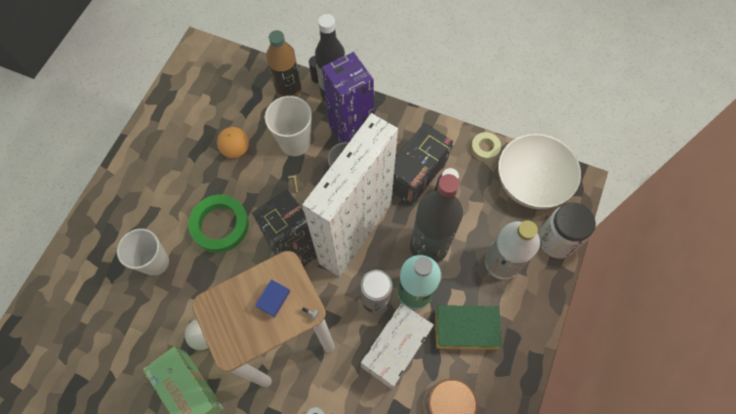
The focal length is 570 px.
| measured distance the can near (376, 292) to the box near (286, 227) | 19 cm. |
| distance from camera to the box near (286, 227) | 93 cm. |
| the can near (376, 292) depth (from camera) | 95 cm. |
